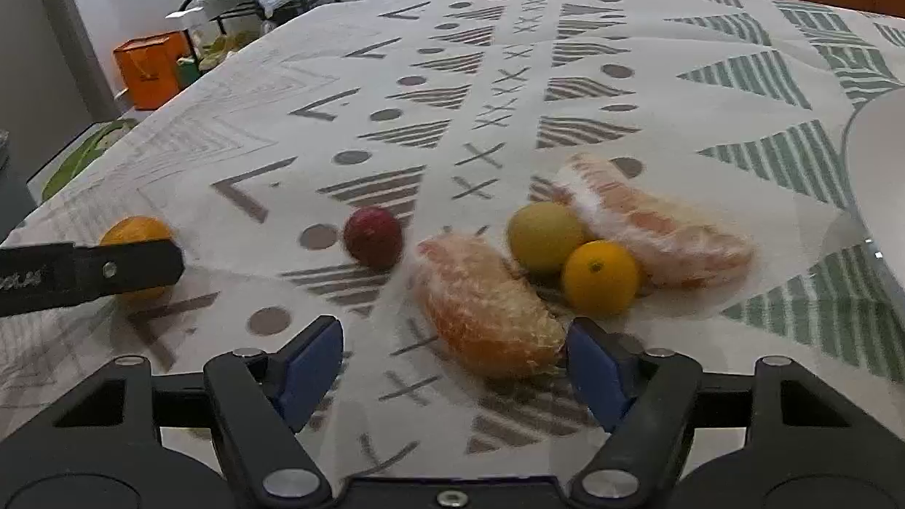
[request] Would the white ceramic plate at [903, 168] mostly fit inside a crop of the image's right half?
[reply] yes
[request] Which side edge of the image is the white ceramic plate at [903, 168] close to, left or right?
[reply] right
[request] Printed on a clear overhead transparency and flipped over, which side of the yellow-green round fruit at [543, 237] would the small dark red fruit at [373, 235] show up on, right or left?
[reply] right
